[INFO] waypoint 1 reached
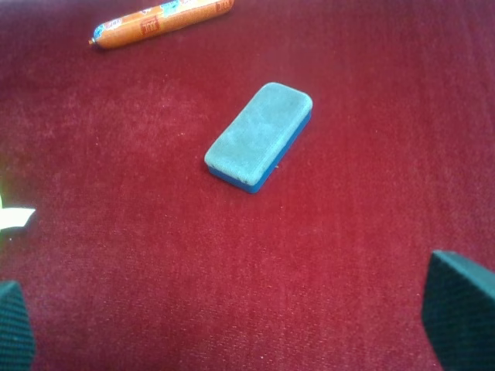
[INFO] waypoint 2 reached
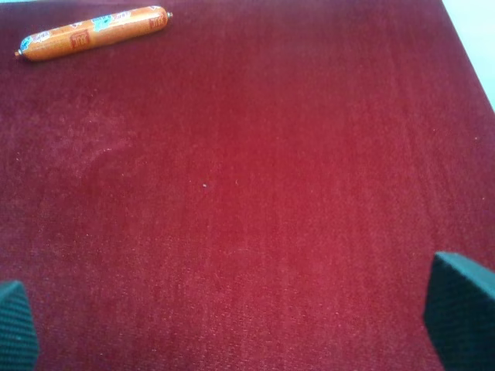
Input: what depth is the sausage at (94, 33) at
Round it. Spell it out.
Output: Fifty-four centimetres.
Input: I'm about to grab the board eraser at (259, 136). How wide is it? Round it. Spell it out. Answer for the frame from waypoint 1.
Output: Six centimetres.
